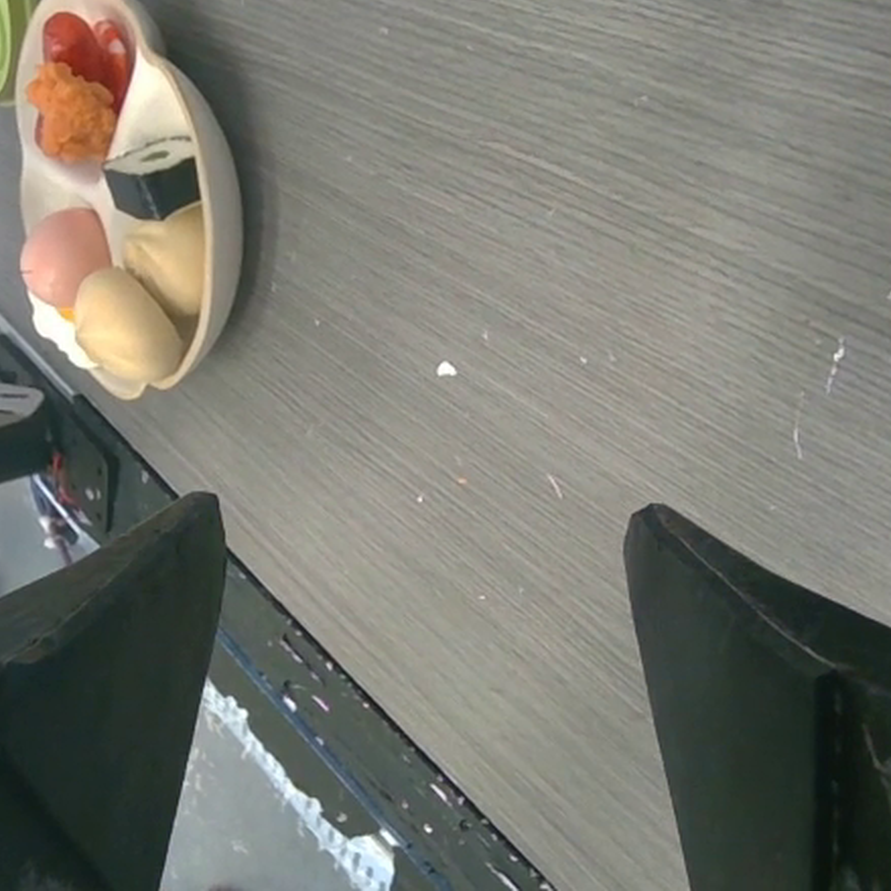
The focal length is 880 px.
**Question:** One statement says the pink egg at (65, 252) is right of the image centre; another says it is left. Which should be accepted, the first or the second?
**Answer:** the second

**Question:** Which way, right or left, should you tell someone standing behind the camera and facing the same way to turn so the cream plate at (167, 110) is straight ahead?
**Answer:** left

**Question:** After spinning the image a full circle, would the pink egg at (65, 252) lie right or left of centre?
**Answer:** left

